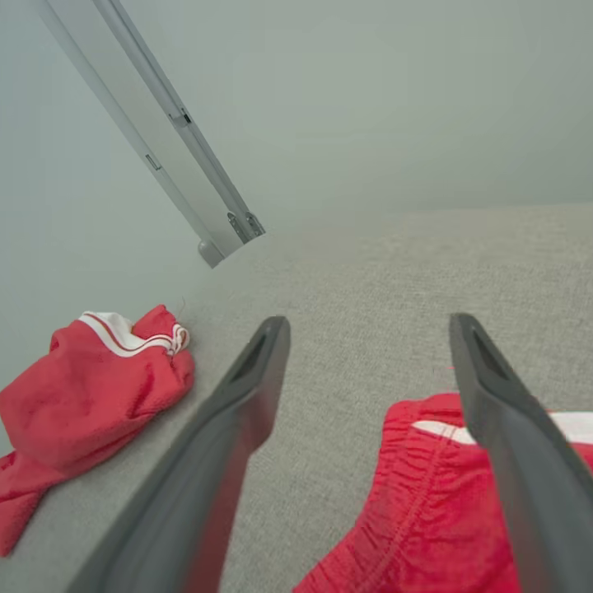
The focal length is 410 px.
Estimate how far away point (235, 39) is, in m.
0.697
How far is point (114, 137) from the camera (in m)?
0.811
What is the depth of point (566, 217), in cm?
32.1
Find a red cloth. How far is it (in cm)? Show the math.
Pixel: (111, 375)
Opposite edges: (17, 377), (96, 464)
Size in pixels = √((96 - 17)² + (464 - 377)²) = 118 px
True size ≈ 8.4 cm
Distance from the camera = focal length × true size / size in pixels = 410 × 8.4 / 118 = 29.2 cm
